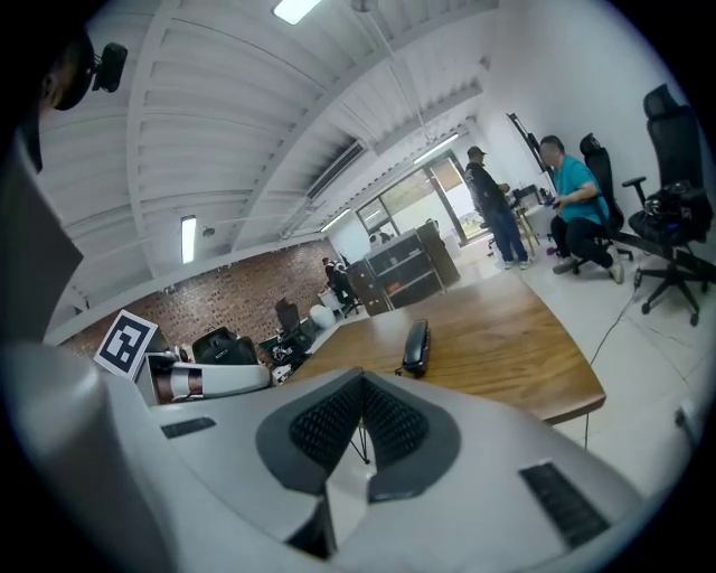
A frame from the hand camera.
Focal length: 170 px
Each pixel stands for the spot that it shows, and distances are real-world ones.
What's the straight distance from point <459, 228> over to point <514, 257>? The distance from point <459, 228> to point <514, 257> is 2.49 metres.
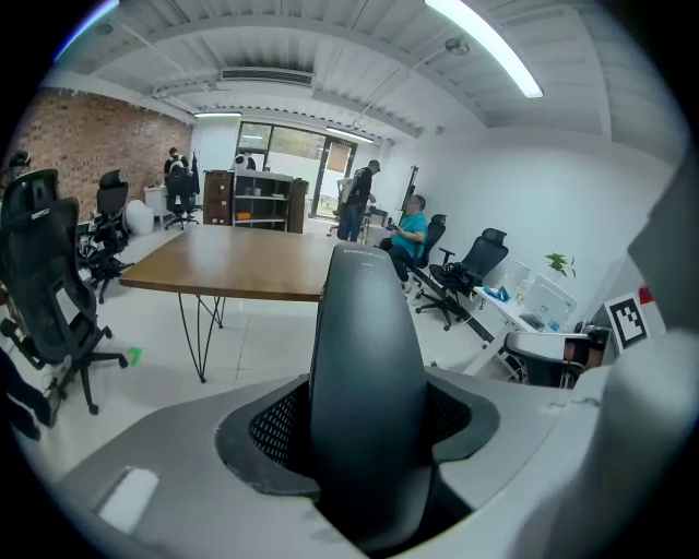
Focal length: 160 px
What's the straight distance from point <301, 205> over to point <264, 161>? The distance from point <301, 205> to point <264, 161> is 3.04 metres.
